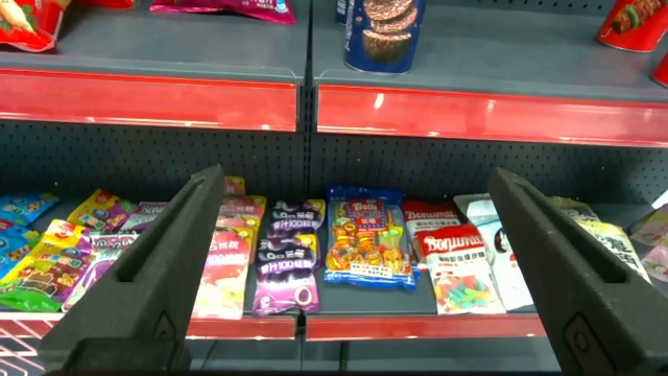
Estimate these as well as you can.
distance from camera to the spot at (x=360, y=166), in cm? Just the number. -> 72
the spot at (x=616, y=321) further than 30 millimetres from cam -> yes
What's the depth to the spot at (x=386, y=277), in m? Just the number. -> 0.59
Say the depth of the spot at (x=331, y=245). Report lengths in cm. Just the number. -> 63
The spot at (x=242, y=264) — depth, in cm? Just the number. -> 59
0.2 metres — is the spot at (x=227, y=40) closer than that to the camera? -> no
